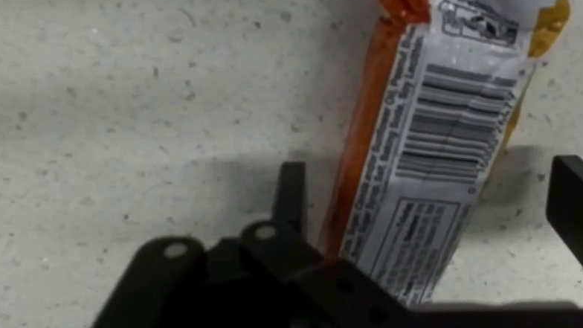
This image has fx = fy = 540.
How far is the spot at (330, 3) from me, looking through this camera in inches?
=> 5.7 inches
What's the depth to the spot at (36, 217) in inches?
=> 7.4 inches
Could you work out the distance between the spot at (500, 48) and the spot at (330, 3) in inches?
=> 1.8 inches
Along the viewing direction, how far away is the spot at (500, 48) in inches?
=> 4.9 inches
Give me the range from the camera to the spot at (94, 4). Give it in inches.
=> 5.8 inches
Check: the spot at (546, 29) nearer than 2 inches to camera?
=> No
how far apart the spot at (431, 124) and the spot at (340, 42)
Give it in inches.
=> 1.4 inches
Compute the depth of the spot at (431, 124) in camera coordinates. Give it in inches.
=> 5.3 inches
